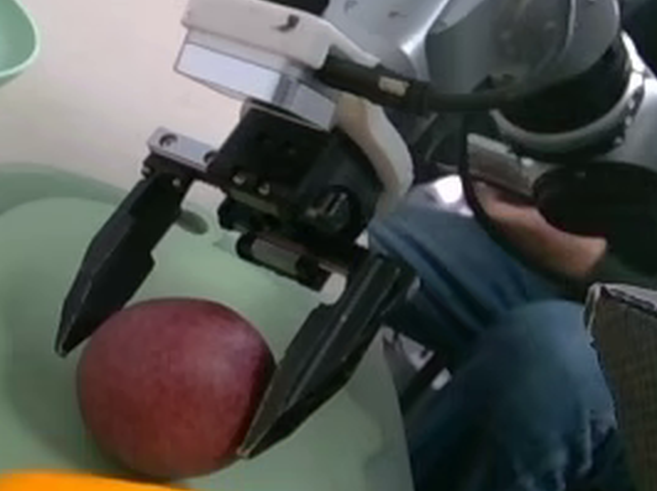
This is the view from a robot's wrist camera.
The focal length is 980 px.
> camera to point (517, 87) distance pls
32.8 centimetres
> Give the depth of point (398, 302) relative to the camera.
31.7 centimetres
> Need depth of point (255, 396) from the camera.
30.4 centimetres
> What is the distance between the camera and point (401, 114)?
30.7 centimetres
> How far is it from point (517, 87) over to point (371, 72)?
6.0 centimetres
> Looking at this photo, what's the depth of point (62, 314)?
31.5 centimetres
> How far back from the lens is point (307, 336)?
30.6 centimetres
